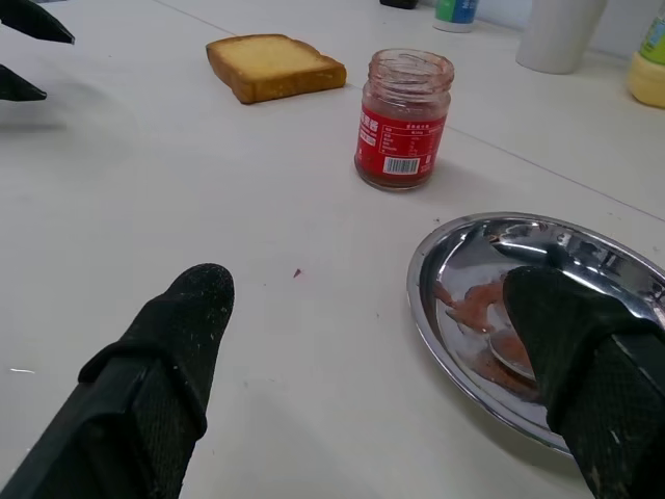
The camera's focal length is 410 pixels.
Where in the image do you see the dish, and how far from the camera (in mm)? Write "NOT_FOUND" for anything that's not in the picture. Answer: column 427, row 313, 190 mm
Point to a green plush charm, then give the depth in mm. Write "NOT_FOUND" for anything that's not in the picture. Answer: NOT_FOUND
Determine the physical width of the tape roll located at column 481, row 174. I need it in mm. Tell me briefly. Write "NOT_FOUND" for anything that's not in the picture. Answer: NOT_FOUND
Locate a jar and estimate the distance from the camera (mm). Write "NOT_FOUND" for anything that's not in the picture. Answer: column 403, row 119, 261 mm
